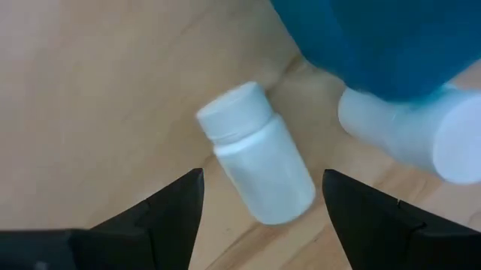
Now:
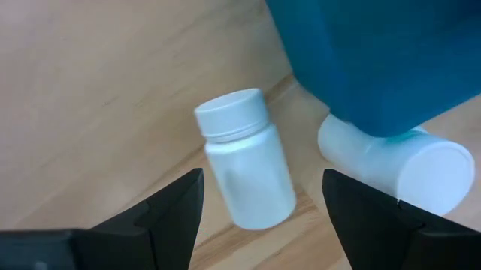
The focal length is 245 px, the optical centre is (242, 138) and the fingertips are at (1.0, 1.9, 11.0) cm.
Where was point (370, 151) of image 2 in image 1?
[396, 120]
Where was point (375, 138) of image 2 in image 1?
[396, 104]
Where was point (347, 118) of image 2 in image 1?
[364, 88]
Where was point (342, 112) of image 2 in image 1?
[357, 83]
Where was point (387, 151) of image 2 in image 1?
[415, 117]
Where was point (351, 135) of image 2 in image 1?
[372, 106]
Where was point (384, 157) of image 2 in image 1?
[413, 123]
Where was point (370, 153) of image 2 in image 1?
[397, 121]
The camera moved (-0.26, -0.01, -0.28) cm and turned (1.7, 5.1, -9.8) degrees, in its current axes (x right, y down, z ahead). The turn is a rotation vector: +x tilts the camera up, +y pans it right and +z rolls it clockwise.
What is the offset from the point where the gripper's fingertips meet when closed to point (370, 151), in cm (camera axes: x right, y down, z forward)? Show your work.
Match in image 1: (396, 120)
Lens distortion: small
Without the rotation = (396, 120) rotated by (-1.7, -5.1, 9.8) degrees = (367, 151)
Parallax in x = 367 - 370 = -3 px, too small to triangulate
Depth: about 10.8 cm
Right of the camera = (x - centre x) * depth / focal length = (370 - 242) * 10.8 / 245 = 5.6 cm
Down from the camera = (y - centre y) * depth / focal length = (151 - 138) * 10.8 / 245 = 0.6 cm
Offset = (right, down, depth) - fingertips = (5.6, 0.6, 10.8) - (1.0, 1.9, 11.0) = (4.6, -1.3, -0.2) cm
Between the fingers? maybe
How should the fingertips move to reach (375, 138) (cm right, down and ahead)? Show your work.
Match in image 1: (396, 104)
Lens distortion: small
Without the rotation = (396, 104) rotated by (-1.7, -5.1, 9.8) degrees = (370, 136)
Parallax in x = 370 - 375 = -5 px, too small to triangulate
Depth: about 10.9 cm
Right of the camera = (x - centre x) * depth / focal length = (375 - 242) * 10.9 / 245 = 5.9 cm
Down from the camera = (y - centre y) * depth / focal length = (138 - 138) * 10.9 / 245 = 0.0 cm
Offset = (right, down, depth) - fingertips = (5.9, 0.0, 10.9) - (1.0, 1.9, 11.0) = (4.9, -1.9, -0.1) cm
Between the fingers? no
